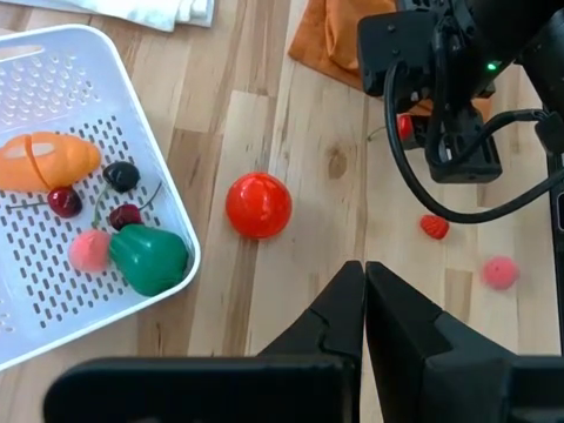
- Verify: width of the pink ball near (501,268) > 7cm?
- no
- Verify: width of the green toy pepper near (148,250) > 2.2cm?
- yes
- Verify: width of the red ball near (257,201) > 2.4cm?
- yes
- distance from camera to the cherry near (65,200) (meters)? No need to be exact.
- Depth: 0.29m.
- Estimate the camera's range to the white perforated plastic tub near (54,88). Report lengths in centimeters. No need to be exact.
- That's 29cm.
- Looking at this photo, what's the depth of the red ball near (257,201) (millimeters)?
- Roughly 306mm from the viewpoint.
